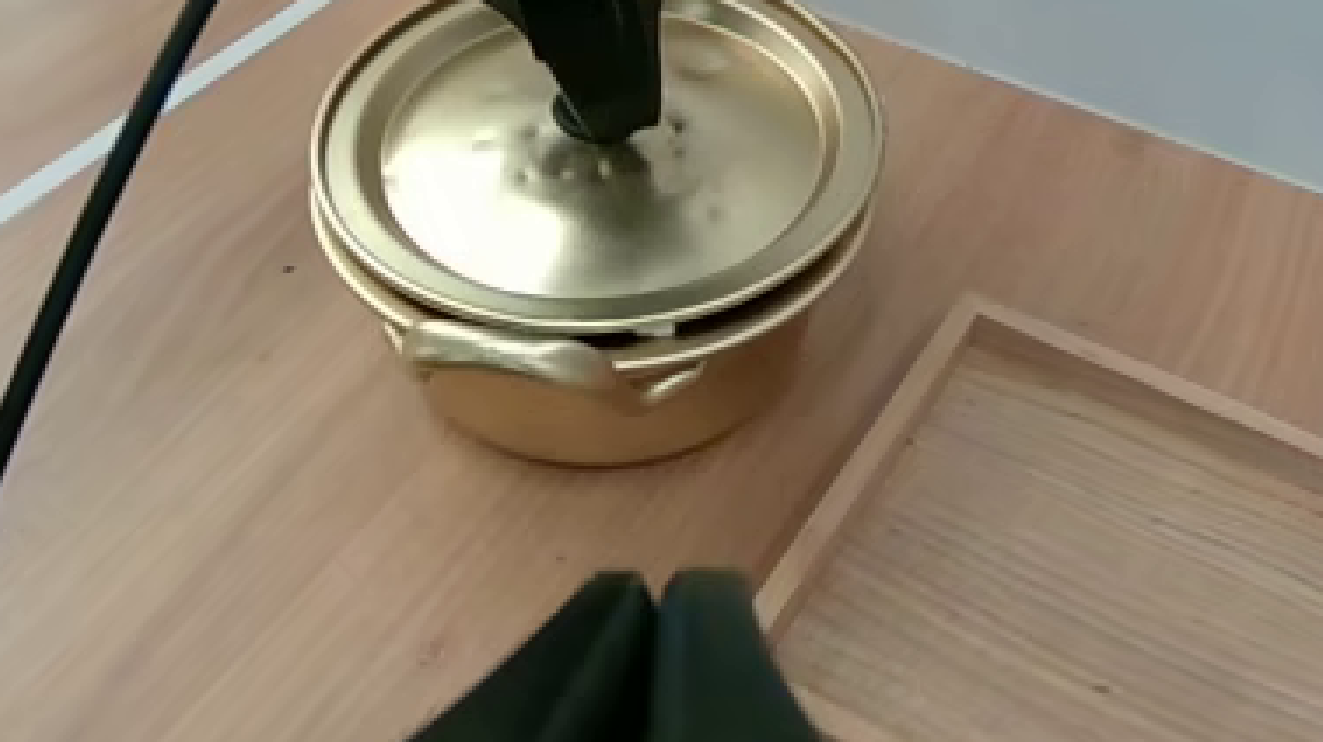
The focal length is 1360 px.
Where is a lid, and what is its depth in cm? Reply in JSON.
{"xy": [453, 187], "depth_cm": 39.4}
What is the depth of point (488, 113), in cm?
41.6
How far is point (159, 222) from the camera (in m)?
0.477
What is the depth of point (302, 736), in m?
0.344
